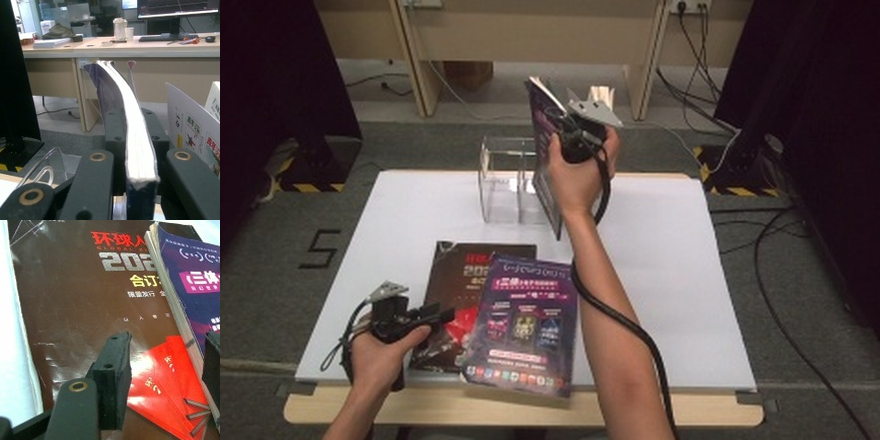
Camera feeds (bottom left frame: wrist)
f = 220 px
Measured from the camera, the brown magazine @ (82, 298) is 16.6 cm away.
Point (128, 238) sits 22.1 cm from the camera.
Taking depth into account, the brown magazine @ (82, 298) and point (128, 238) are 9.5 cm apart.
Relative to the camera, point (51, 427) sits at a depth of 5.6 cm.
